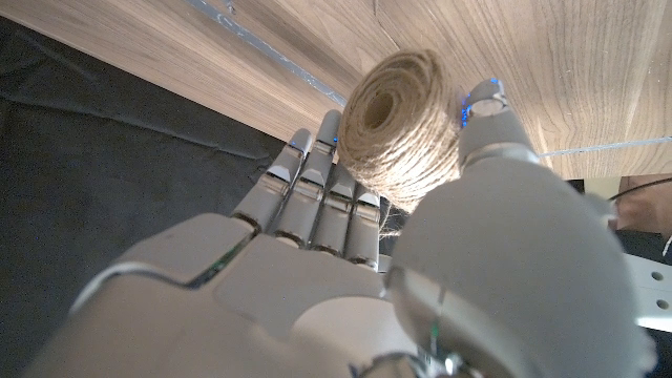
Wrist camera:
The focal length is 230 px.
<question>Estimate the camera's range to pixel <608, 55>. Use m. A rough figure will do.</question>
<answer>Depth: 0.27 m.</answer>
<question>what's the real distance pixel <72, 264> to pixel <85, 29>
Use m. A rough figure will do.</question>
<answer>It's about 0.33 m.</answer>
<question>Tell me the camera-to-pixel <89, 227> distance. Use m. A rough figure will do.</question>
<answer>Maybe 0.39 m.</answer>
